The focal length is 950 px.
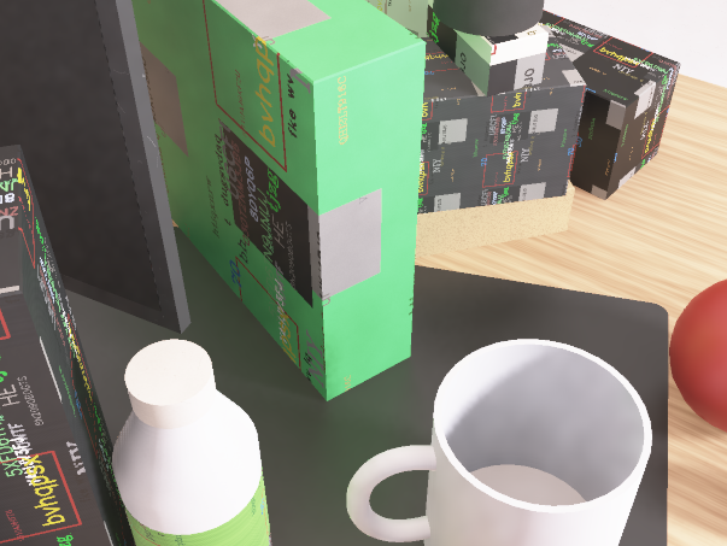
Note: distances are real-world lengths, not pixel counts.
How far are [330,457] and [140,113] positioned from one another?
212 millimetres

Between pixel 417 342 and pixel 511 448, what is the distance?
0.097 meters

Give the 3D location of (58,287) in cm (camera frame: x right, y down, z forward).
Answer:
(-11.2, 0.5, 34.7)

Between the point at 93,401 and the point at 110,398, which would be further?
the point at 110,398

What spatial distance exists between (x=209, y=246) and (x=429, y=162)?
143 millimetres

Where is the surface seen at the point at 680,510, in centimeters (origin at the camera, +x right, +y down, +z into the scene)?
(15.4, 11.6, 46.2)

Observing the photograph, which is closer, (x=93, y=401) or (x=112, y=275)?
(x=93, y=401)

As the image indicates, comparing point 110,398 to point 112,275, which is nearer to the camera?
point 112,275

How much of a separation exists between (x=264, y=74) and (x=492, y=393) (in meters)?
0.175

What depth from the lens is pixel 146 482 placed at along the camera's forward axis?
0.340m

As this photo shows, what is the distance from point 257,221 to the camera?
48.7cm

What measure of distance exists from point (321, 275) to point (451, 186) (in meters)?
0.143

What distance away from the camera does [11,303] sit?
0.879 feet

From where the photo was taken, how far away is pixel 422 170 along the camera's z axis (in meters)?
0.545

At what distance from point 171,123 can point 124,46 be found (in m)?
0.207

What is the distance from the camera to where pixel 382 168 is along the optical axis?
426mm

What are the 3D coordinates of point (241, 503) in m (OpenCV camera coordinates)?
(-0.046, 0.087, 0.357)

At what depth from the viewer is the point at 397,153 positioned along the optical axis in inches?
16.77

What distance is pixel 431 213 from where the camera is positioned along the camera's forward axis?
570mm

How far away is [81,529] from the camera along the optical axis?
348 millimetres

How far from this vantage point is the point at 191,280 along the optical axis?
578 mm

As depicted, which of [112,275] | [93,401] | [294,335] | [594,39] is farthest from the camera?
[594,39]

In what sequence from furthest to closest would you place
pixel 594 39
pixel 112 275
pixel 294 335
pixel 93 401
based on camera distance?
pixel 594 39, pixel 294 335, pixel 112 275, pixel 93 401
